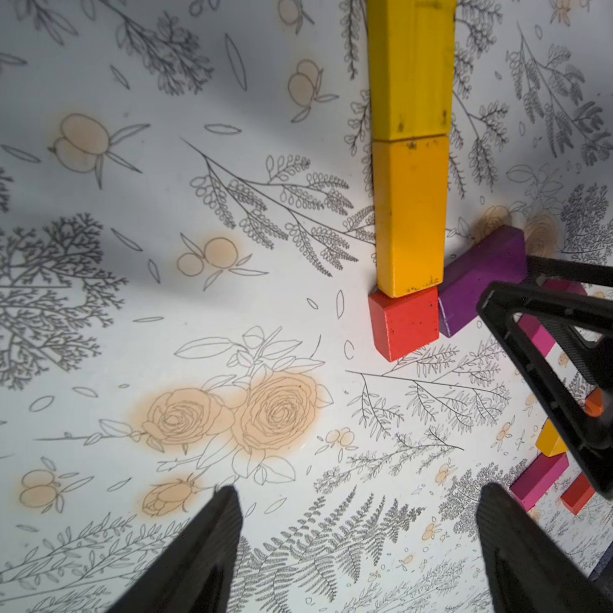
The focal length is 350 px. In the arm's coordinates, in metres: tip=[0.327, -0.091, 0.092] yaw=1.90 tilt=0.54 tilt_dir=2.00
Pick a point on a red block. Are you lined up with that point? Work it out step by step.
Red block: pixel (403, 321)
Going straight down, the gripper lands at: (271, 365)
Error right in the picture ≈ 0.059 m
Error up in the picture ≈ 0.014 m
Picture right, in the arm's axes = (cos(yaw), sin(yaw)) = (cos(1.90), sin(1.90)) = (-0.323, 0.946)
Picture up, in the arm's axes = (-sin(yaw), cos(yaw)) = (-0.946, -0.323)
Move = error right × picture right + error up × picture up = 0.059 × (-0.323, 0.946) + 0.014 × (-0.946, -0.323) = (-0.032, 0.051) m
Goal = tip + move = (0.327, -0.091) + (-0.032, 0.051) = (0.295, -0.040) m
Distance to move = √((-0.032)² + 0.051²) = 0.060 m
Lined up (within 0.02 m)? 0.060 ≥ 0.02, so no
